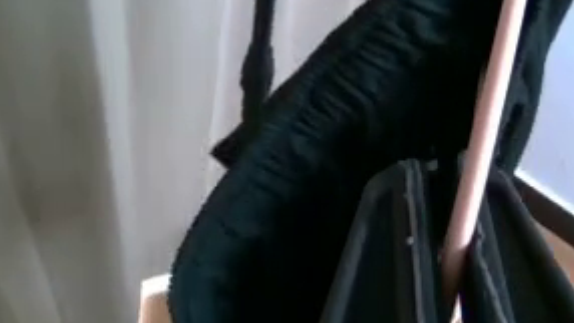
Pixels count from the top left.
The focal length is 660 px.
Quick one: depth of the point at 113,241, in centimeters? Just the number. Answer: 112
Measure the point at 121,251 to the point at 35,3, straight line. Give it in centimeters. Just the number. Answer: 51
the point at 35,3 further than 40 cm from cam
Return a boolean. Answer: true
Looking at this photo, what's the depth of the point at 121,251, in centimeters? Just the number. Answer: 115
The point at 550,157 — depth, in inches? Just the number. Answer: 61
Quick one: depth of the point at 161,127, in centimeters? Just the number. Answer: 104
